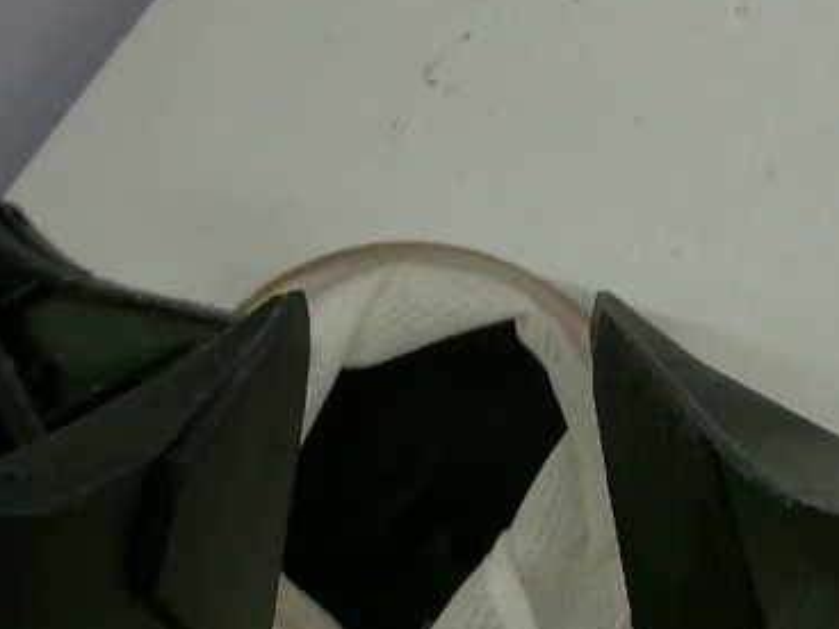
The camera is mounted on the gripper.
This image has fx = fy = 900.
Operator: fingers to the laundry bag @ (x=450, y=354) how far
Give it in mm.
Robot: 155mm
